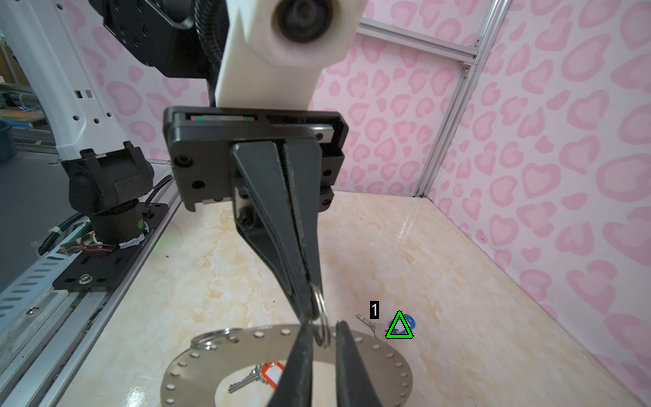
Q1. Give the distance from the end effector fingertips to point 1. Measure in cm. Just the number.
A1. 30.5

